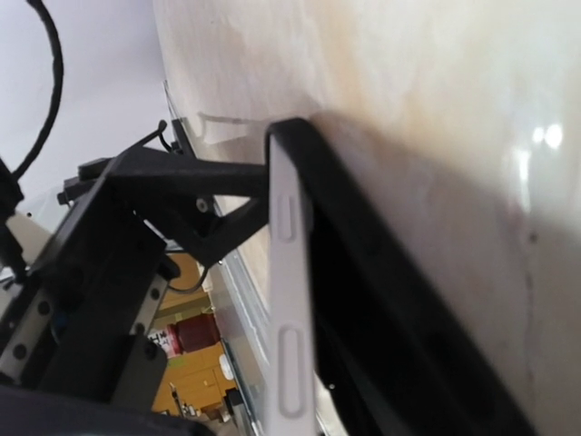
Distance between the spot at (201,60) and the spot at (223,38) please
Measure in centimetres. Digits only.
=> 8.5
Distance between the spot at (291,56) and the spot at (221,142) please
Measure in centimetres. Digits only.
=> 18.1
Distance between the spot at (30,170) and the spot at (426,64) please
Measure in centimetres. Digits only.
=> 75.1
